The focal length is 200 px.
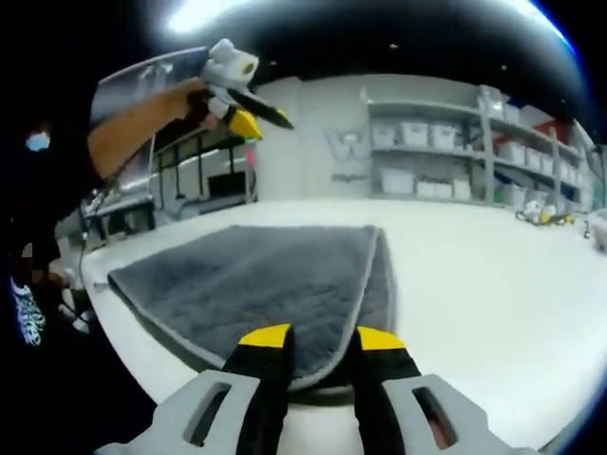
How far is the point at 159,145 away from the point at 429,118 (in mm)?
5943

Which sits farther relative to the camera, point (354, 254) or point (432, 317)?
point (354, 254)

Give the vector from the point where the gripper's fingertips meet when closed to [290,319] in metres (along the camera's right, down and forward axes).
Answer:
(-0.030, 0.003, 0.005)

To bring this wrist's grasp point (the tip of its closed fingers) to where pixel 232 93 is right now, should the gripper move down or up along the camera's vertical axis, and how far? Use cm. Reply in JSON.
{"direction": "up", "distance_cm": 27.8}

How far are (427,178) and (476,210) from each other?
2.010 m

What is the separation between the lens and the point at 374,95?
2312 millimetres

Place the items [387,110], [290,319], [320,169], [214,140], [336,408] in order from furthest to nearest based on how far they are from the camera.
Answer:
1. [214,140]
2. [320,169]
3. [387,110]
4. [290,319]
5. [336,408]

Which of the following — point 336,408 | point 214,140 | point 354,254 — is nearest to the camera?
point 336,408

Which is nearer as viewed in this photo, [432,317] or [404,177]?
[432,317]

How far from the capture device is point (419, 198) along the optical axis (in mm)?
2101

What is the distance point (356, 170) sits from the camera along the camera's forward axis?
2696mm

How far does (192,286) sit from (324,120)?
3019mm

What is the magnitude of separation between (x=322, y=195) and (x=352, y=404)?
2923 mm

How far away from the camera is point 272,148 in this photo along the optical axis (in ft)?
8.961

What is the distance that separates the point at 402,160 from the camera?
96.26 inches

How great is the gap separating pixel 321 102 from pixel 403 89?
126.1 cm

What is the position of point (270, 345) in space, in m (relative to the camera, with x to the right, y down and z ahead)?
(-0.021, 0.051, 0.083)

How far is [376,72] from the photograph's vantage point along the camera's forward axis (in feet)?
7.055

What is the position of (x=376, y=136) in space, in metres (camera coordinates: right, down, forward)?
(0.693, -1.170, 2.069)

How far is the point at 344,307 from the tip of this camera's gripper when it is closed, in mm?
16

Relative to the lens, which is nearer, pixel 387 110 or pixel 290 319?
pixel 290 319

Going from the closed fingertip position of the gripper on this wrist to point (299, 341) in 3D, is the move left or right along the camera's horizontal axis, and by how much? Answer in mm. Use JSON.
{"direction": "left", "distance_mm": 22}

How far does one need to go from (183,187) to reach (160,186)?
105.3 centimetres

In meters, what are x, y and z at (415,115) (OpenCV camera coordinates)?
(1.307, -1.610, 2.058)

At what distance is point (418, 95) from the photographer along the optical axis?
6.913 feet

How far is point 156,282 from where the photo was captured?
0.182 meters

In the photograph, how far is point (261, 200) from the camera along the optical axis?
297.8 cm
